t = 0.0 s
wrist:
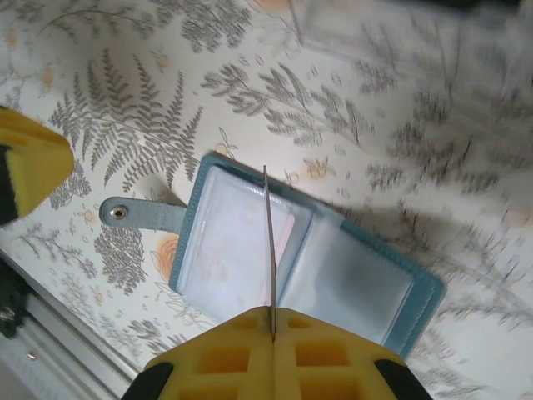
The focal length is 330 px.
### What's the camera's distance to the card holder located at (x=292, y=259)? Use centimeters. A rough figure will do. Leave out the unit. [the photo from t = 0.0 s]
19

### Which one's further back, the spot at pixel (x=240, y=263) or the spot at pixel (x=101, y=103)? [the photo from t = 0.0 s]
spot at pixel (x=101, y=103)

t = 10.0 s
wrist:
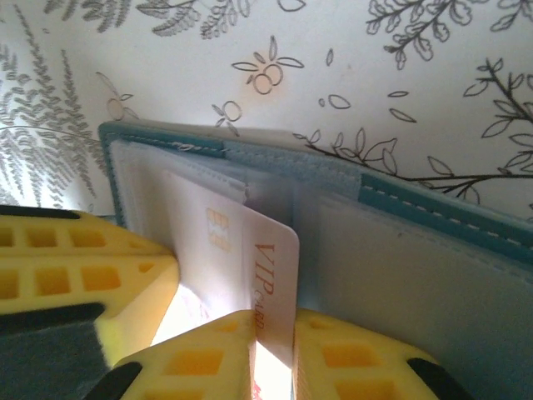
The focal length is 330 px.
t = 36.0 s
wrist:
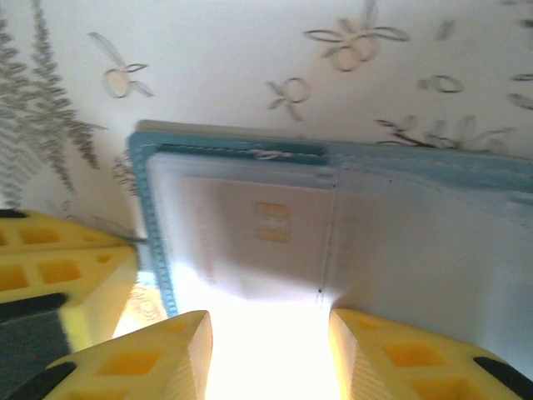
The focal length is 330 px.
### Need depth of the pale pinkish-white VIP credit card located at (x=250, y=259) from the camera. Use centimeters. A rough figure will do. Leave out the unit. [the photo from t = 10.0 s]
9

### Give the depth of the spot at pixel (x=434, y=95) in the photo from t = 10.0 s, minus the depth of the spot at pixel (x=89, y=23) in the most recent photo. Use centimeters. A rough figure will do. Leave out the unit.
-2

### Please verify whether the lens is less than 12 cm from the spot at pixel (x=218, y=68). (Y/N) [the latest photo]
Y.

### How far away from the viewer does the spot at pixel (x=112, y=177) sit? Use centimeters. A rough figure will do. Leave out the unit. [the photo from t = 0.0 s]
25

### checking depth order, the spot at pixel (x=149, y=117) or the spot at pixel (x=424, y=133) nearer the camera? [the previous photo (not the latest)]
spot at pixel (x=424, y=133)

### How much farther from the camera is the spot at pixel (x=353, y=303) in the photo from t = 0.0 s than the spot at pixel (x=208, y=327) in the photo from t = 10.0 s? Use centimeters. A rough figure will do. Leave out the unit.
9

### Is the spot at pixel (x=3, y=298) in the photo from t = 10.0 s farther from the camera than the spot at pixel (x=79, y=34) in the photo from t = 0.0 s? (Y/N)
N.

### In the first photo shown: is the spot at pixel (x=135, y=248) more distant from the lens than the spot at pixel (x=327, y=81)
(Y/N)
Y.

